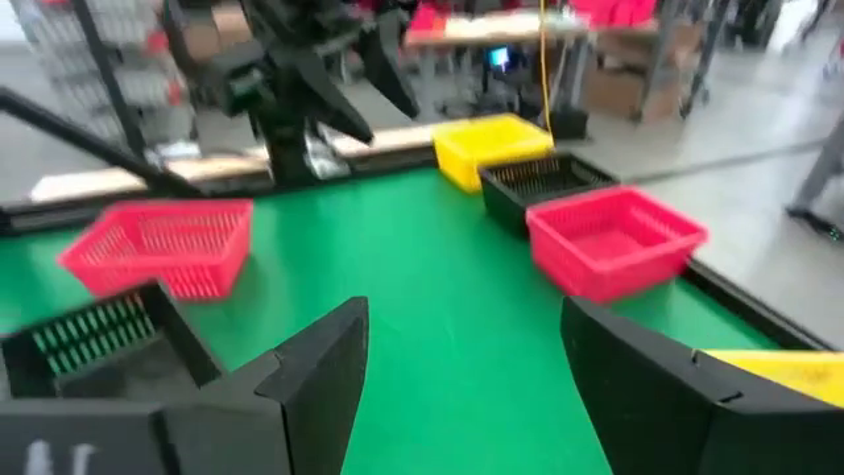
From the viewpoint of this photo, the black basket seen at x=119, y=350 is 36 centimeters away.
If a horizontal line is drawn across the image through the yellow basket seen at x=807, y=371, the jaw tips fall above it.
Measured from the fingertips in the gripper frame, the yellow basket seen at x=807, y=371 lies 26 centimeters to the right, 14 centimeters down and 15 centimeters forward.
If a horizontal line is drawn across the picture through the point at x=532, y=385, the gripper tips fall above it.
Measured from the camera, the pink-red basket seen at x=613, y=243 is 49 centimeters away.
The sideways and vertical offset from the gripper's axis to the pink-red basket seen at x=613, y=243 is 21 centimeters to the right and 12 centimeters down.
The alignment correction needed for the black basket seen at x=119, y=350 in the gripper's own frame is 27 centimeters to the left and 16 centimeters down.
